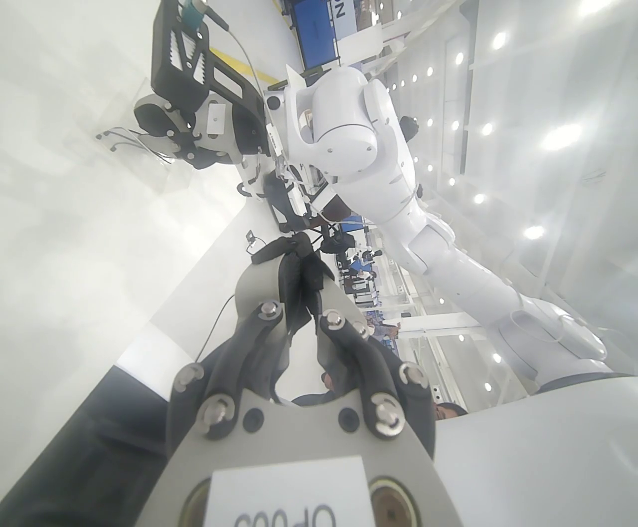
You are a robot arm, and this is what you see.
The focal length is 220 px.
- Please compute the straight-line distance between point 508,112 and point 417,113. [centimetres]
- ~248.6 cm
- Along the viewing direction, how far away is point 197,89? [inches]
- ~6.9 in
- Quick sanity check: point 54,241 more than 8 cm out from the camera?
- yes
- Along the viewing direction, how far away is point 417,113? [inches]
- ~229.8 in
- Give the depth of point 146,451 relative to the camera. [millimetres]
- ~522 mm
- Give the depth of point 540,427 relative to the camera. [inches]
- ~10.5 in
